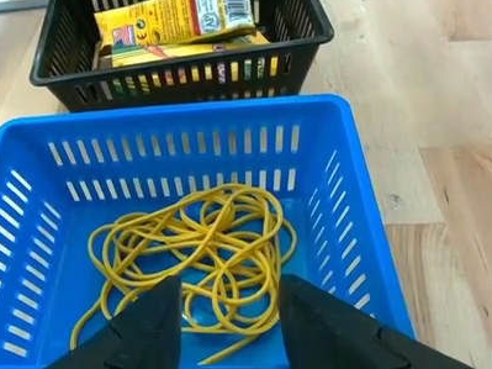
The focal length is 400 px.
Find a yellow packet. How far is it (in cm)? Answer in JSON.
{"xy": [180, 17], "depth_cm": 22.9}
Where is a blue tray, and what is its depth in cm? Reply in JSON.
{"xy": [78, 168], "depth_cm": 19.6}
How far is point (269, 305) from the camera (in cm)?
17.2
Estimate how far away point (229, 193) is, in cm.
20.2
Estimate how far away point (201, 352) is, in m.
0.166
